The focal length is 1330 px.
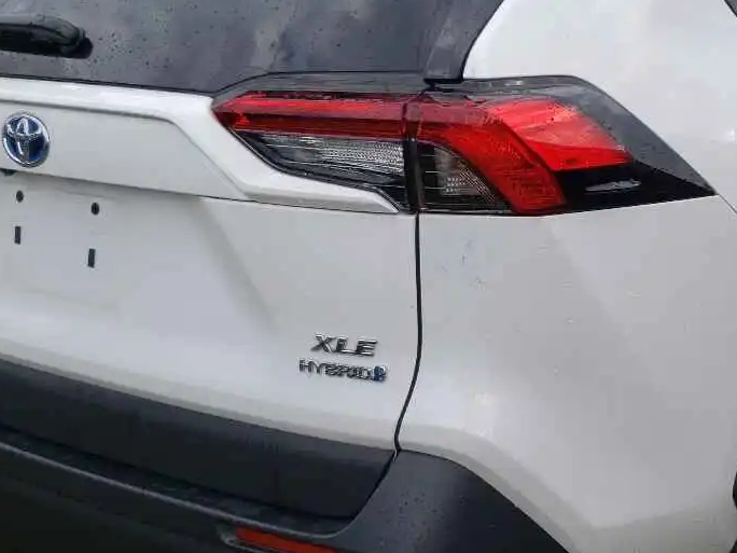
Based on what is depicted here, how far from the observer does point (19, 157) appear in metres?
2.20

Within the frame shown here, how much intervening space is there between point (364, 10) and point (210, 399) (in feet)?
2.00

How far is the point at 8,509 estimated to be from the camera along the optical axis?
7.45 feet

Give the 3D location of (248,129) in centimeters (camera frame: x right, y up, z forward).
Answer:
(-17, 21, 191)

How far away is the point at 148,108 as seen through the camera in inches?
78.9

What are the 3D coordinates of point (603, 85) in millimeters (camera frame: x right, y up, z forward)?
(336, 273, 1869)

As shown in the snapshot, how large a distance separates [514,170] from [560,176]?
0.07 m

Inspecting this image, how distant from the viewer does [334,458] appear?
1870 millimetres

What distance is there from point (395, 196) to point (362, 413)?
302mm

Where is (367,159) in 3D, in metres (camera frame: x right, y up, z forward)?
(0.00, 0.16, 1.82)

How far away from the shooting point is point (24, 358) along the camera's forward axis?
227cm

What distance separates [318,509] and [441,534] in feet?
0.62

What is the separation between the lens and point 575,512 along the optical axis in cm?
189

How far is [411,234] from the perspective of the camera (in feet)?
5.92

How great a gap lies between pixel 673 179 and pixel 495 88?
1.06 feet

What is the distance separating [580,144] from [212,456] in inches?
27.8

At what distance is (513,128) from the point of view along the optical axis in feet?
5.80

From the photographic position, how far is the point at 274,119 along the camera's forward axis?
1887 mm
